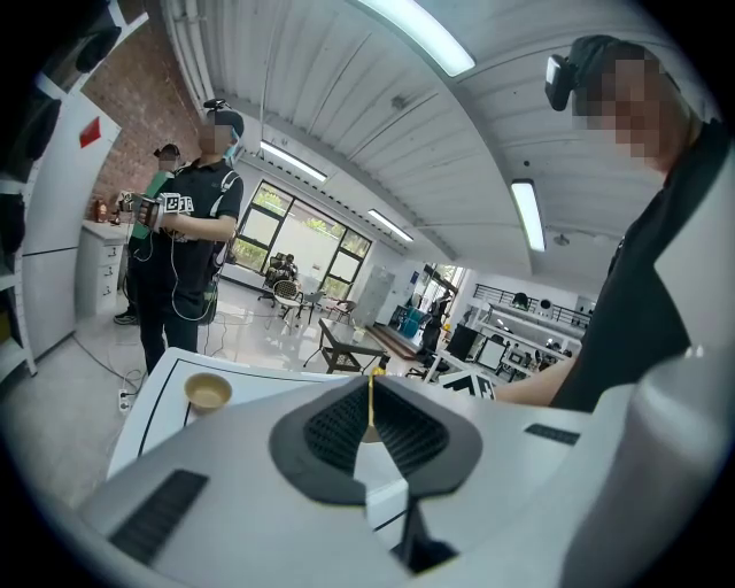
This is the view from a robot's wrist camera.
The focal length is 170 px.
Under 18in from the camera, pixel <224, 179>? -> nope
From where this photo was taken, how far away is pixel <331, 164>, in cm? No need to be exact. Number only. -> 225
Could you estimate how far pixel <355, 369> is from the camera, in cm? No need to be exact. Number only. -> 178
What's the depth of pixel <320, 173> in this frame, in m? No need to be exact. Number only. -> 2.34
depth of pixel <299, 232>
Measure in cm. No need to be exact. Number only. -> 388
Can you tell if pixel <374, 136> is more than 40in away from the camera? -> yep
